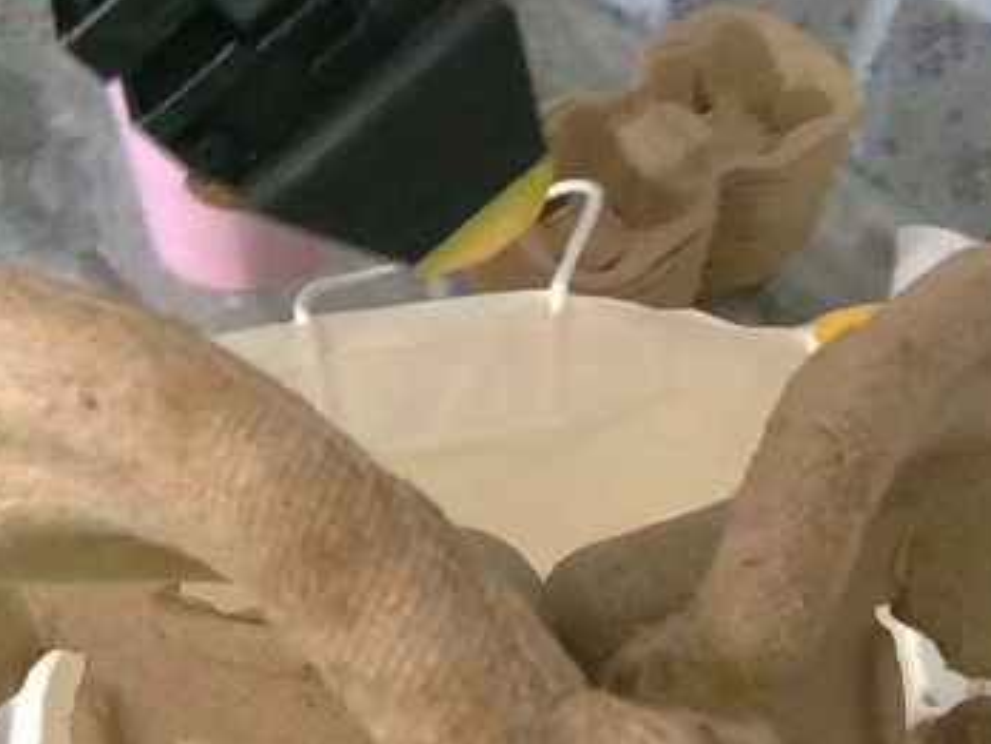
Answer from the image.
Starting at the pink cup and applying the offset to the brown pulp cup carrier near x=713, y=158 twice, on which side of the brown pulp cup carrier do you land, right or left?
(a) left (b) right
b
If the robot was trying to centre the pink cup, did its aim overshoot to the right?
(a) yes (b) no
a
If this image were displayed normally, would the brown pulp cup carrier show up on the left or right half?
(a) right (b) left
a
